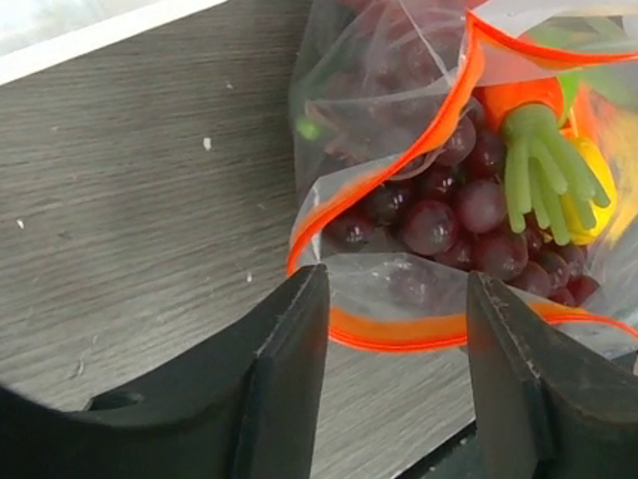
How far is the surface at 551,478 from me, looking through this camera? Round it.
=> About 6 cm
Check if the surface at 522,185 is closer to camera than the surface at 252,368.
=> No
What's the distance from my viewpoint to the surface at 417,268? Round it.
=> About 21 cm
